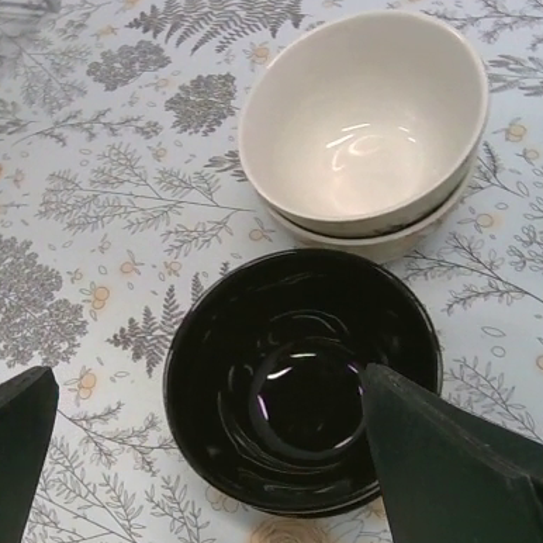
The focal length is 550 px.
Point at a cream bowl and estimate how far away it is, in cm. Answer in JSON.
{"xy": [363, 118], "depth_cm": 30.5}
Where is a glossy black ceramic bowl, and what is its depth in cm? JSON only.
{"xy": [270, 352], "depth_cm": 27.0}
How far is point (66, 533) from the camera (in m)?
0.300
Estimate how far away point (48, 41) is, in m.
0.498
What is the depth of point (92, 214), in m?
0.395
